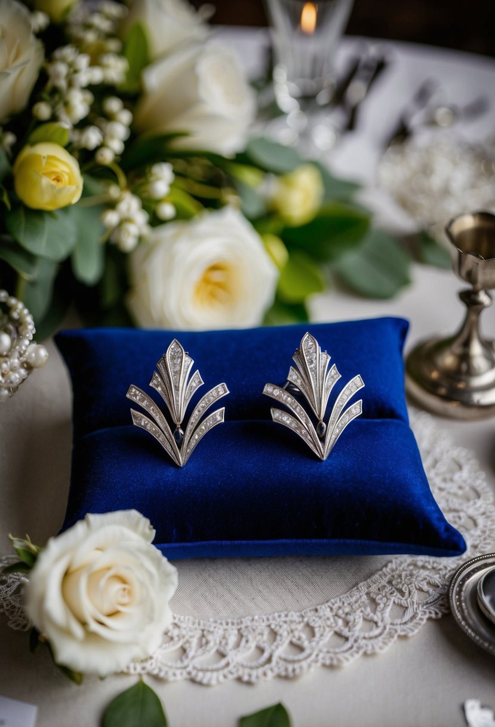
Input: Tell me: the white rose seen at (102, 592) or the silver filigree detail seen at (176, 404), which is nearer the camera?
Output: The white rose
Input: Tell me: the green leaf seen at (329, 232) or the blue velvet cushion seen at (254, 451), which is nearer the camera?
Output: The blue velvet cushion
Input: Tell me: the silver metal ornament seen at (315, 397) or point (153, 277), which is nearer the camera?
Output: The silver metal ornament seen at (315, 397)
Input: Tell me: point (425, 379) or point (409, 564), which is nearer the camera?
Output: Point (409, 564)
